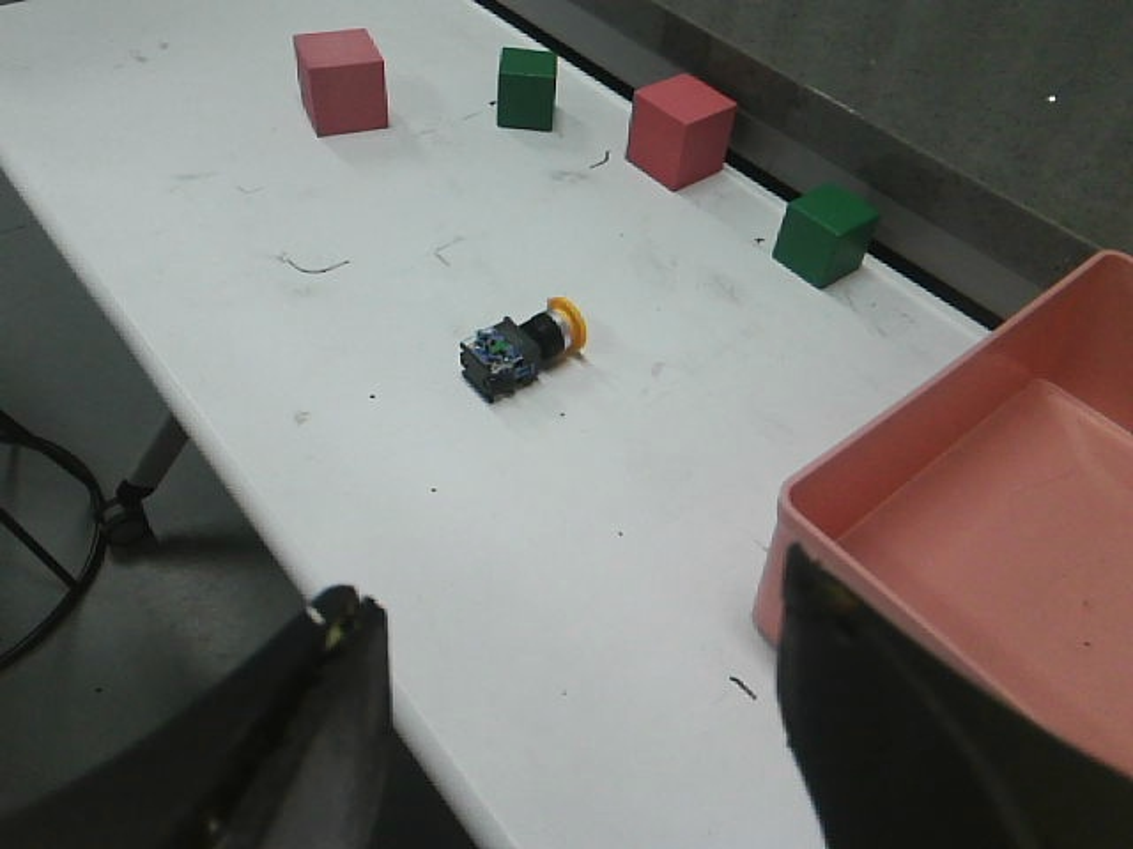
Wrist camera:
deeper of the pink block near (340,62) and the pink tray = the pink block
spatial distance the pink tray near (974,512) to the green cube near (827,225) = 9 inches
